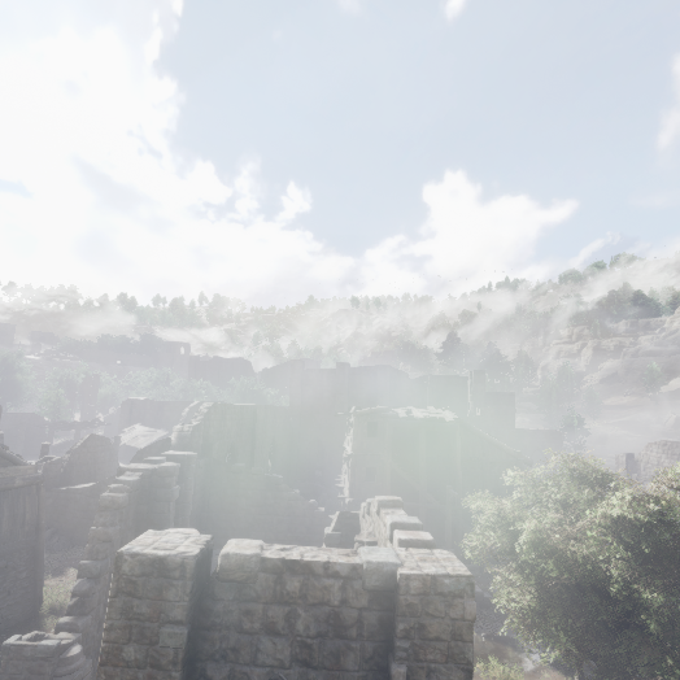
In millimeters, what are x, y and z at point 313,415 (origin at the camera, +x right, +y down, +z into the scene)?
(-2773, 8175, 43142)

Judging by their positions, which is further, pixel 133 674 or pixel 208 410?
pixel 208 410

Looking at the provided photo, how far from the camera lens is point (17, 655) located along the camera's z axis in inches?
423

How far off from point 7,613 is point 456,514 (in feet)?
73.9

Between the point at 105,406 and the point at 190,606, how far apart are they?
3332 inches

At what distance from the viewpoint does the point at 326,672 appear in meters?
6.80

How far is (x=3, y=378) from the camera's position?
61685 mm

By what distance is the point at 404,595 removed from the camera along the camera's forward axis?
6.79 metres

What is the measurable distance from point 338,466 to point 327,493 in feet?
10.1

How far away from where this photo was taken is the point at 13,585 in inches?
627

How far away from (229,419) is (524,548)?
883 inches

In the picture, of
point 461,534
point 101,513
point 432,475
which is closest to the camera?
point 101,513

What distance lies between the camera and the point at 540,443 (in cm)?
5209

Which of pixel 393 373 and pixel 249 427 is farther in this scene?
pixel 393 373

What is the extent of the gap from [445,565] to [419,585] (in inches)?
29.2

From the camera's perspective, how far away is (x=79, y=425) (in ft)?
148

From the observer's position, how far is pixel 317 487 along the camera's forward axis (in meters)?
39.4

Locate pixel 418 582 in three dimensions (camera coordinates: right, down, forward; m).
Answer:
(1.31, 4.08, 6.83)

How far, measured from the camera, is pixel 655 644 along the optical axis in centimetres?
986

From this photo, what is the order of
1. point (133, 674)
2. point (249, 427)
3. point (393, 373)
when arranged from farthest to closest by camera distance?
point (393, 373), point (249, 427), point (133, 674)

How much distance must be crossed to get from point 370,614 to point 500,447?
24536mm

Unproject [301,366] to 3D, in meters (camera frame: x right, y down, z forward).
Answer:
(-4.05, 3.08, 43.96)

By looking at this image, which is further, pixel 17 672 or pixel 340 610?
pixel 17 672
